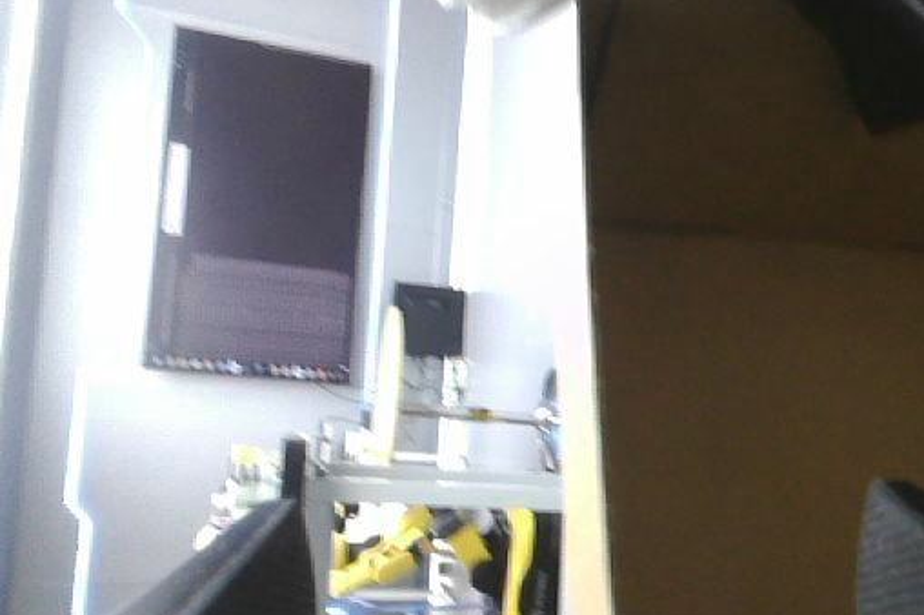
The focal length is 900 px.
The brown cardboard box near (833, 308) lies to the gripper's right.
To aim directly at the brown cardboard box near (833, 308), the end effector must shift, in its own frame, down.
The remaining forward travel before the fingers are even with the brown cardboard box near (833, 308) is 0.19 m.
